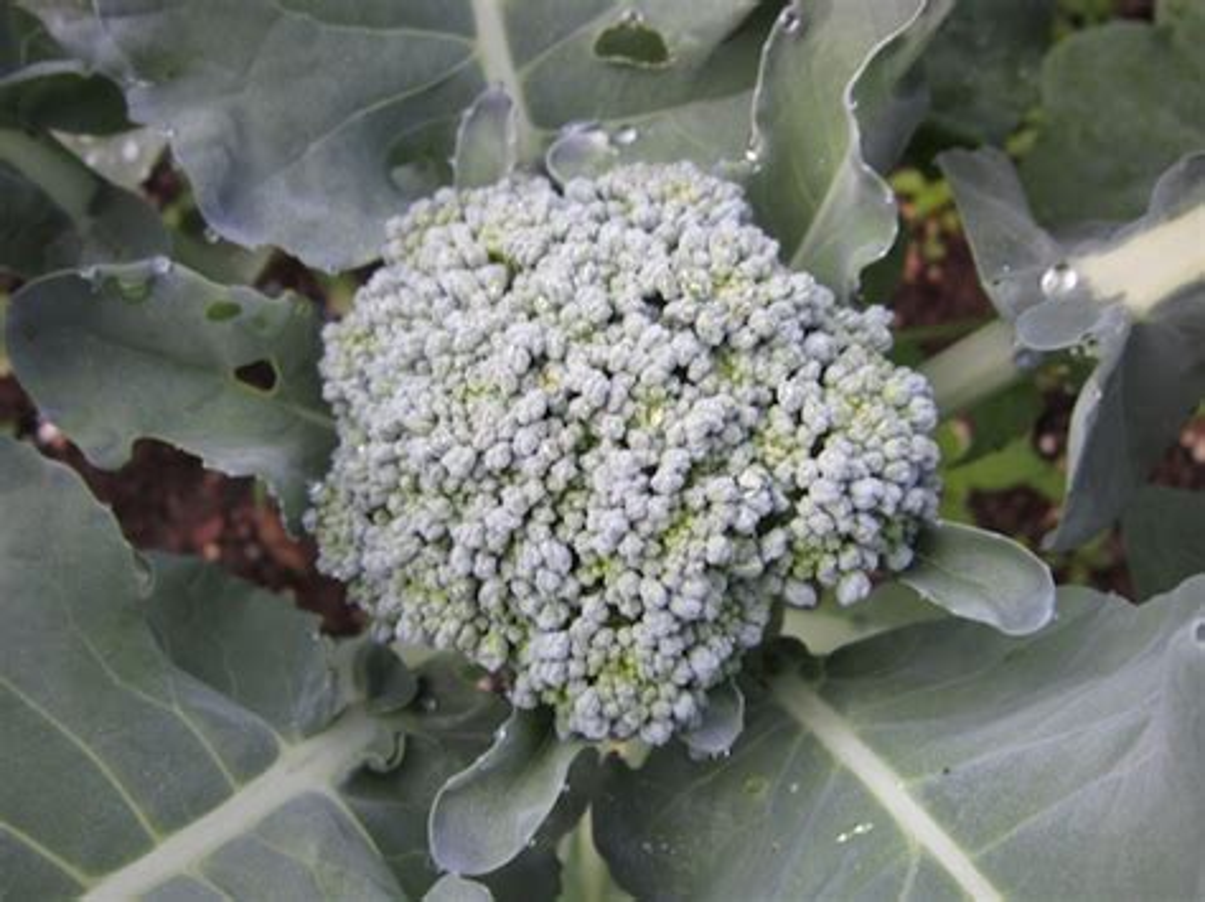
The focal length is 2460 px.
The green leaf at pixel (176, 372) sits 541mm from the camera.
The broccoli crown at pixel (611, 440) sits 501mm from the camera.
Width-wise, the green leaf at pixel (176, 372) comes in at 45mm.
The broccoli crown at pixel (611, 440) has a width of 124mm.
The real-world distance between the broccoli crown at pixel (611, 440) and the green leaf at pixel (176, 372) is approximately 104mm.
